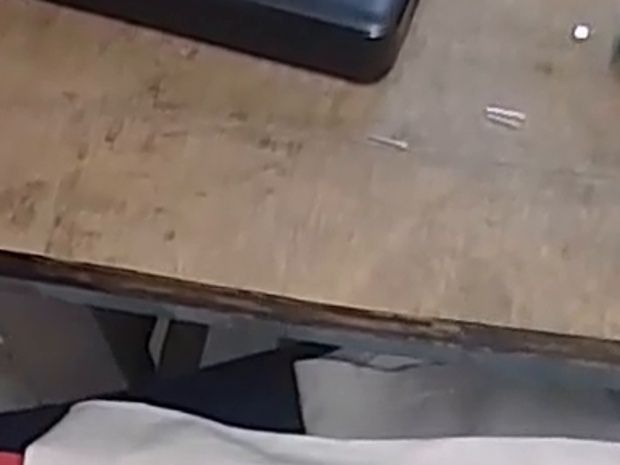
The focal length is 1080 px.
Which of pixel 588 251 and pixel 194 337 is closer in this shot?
pixel 588 251

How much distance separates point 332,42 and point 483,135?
2.07 inches

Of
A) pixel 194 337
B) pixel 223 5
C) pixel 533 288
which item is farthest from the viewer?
pixel 194 337

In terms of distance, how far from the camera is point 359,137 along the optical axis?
320 millimetres

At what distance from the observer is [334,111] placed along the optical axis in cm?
32.5

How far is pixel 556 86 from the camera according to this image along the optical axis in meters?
0.333

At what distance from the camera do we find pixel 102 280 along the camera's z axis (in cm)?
29.9

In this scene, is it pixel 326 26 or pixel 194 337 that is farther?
pixel 194 337

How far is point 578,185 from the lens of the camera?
1.028 feet

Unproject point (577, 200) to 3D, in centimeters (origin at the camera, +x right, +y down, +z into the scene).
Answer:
(7.5, -0.9, 31.1)

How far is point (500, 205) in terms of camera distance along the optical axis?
12.12 inches

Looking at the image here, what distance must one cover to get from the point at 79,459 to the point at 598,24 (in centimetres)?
20.6

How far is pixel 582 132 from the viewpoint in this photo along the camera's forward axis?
0.321 m

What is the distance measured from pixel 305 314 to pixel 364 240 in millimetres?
26

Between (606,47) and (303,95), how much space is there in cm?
9.6

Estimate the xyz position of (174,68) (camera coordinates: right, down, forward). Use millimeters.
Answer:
(-42, -51, 333)

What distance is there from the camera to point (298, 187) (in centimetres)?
30.9

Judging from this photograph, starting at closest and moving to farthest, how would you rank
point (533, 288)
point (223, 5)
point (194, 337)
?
point (533, 288)
point (223, 5)
point (194, 337)

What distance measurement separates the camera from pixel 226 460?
0.303m

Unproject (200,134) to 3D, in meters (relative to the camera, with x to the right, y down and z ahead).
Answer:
(-0.033, -0.029, 0.319)

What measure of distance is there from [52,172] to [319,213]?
0.078 m

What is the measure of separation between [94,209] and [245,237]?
0.044m
